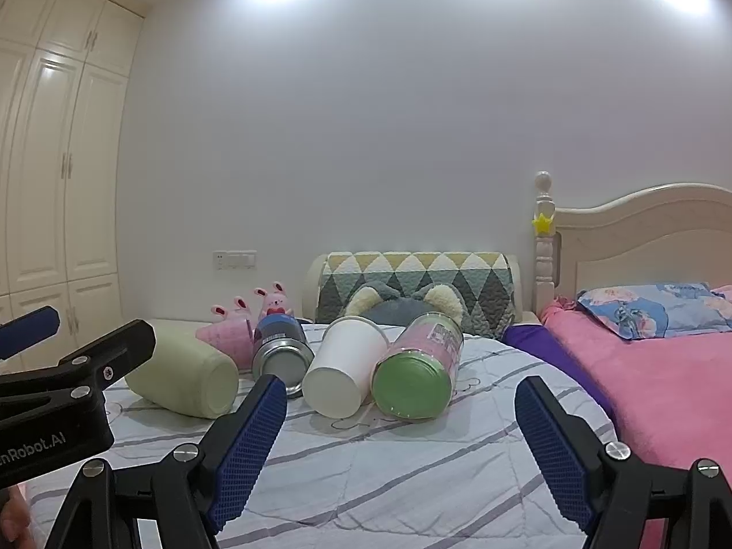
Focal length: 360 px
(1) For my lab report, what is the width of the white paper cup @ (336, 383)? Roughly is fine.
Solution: Just about 5 cm.
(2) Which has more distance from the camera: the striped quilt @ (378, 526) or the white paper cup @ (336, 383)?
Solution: I think the white paper cup.
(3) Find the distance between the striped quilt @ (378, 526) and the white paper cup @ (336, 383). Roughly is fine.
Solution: Best guess: 14 cm.
